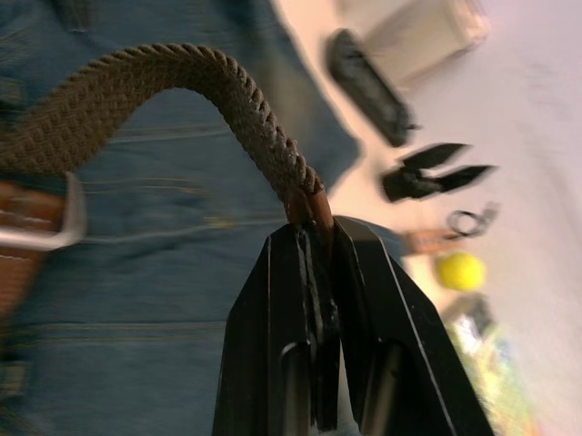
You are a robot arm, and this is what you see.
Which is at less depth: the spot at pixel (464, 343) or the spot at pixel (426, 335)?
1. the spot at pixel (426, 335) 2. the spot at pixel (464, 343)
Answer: 1
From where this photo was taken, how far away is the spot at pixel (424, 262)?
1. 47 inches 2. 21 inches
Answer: 2
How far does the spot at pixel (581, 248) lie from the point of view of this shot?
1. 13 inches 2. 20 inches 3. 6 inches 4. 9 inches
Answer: 2
